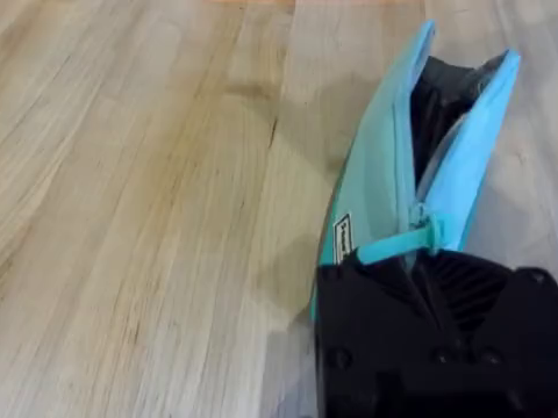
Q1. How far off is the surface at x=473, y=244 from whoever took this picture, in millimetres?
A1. It's roughly 298 mm from the lens.

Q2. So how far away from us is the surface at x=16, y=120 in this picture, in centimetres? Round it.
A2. It's 32 cm away.

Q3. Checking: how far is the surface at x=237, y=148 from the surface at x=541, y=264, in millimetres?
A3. Straight line: 239 mm.

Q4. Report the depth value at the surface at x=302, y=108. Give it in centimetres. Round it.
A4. 35 cm, roughly.

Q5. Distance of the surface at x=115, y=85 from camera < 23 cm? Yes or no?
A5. No

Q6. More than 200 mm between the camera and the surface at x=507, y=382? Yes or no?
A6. No

